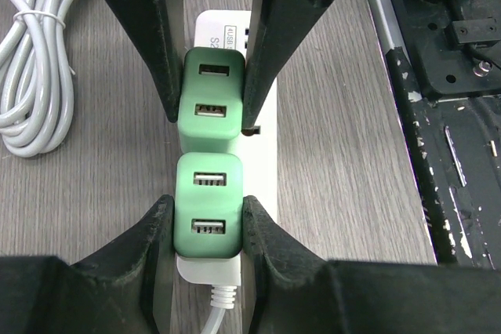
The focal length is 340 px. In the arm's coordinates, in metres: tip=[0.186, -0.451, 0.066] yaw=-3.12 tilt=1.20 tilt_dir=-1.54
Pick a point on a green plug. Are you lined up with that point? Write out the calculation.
Green plug: pixel (208, 179)
Spot straight below the gripper: (205, 204)
Gap right in the picture: about 0.003 m
Gap up in the picture: about 0.005 m
Picture right, in the arm's axes = (cos(yaw), sin(yaw)) = (cos(-3.12), sin(-3.12)) = (-1.000, -0.022)
Picture up, in the arm's axes = (-sin(yaw), cos(yaw)) = (0.022, -1.000)
Move = gap right * picture right + gap up * picture up = 0.003 * (-1.000, -0.022) + 0.005 * (0.022, -1.000) = (-0.003, -0.005) m
New position = tip + move = (0.186, -0.451) + (-0.003, -0.005) = (0.183, -0.456) m
Length of the move = sqrt((-0.003)^2 + (-0.005)^2) = 0.006 m
Lined up (within 0.02 m)? 0.006 < 0.02, so yes
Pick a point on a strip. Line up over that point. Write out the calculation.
Strip: pixel (262, 169)
Spot straight below the gripper: (205, 204)
Gap right in the picture: about 0.028 m
Gap up in the picture: about 0.022 m
Picture right, in the arm's axes = (cos(yaw), sin(yaw)) = (cos(-3.12), sin(-3.12)) = (-1.000, -0.022)
Picture up, in the arm's axes = (-sin(yaw), cos(yaw)) = (0.022, -1.000)
Move = gap right * picture right + gap up * picture up = 0.028 * (-1.000, -0.022) + 0.022 * (0.022, -1.000) = (-0.028, -0.023) m
New position = tip + move = (0.186, -0.451) + (-0.028, -0.023) = (0.158, -0.474) m
Length of the move = sqrt((-0.028)^2 + (-0.023)^2) = 0.036 m
Lined up before moving (within 0.02 m)? 0.036 >= 0.02, so no
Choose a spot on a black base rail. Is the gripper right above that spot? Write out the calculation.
Black base rail: pixel (459, 91)
Spot straight below the gripper: (205, 204)
Gap right in the picture: about 0.159 m
Gap up in the picture: about 0.080 m
Picture right, in the arm's axes = (cos(yaw), sin(yaw)) = (cos(-3.12), sin(-3.12)) = (-1.000, -0.022)
Picture up, in the arm's axes = (-sin(yaw), cos(yaw)) = (0.022, -1.000)
Move = gap right * picture right + gap up * picture up = 0.159 * (-1.000, -0.022) + 0.080 * (0.022, -1.000) = (-0.157, -0.083) m
New position = tip + move = (0.186, -0.451) + (-0.157, -0.083) = (0.029, -0.534) m
Length of the move = sqrt((-0.157)^2 + (-0.083)^2) = 0.178 m
Lined up (within 0.02 m)? 0.178 >= 0.02, so no
